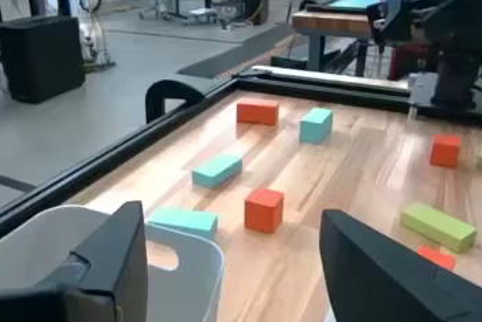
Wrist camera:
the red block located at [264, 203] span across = 3.5 cm.
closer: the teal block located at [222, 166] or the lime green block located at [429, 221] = The lime green block.
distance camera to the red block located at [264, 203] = 41.4 cm.
